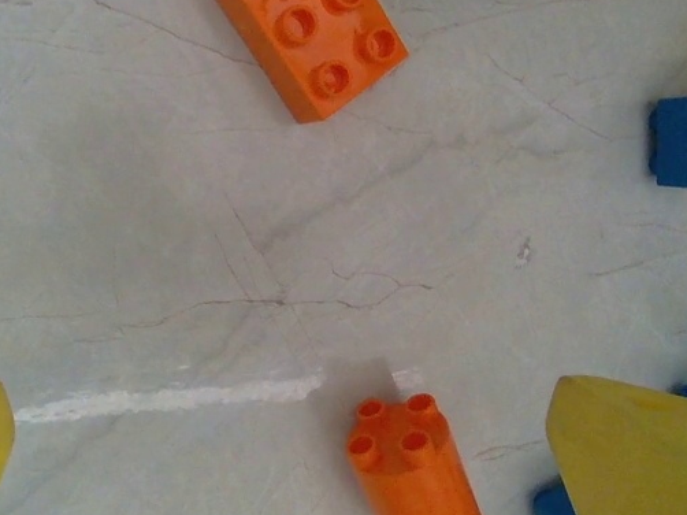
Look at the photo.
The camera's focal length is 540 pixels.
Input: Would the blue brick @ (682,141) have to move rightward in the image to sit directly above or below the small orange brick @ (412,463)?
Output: no
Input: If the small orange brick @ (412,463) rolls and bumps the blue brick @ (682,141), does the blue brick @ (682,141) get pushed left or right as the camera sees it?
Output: right
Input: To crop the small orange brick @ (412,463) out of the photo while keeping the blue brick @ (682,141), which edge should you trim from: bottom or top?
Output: bottom
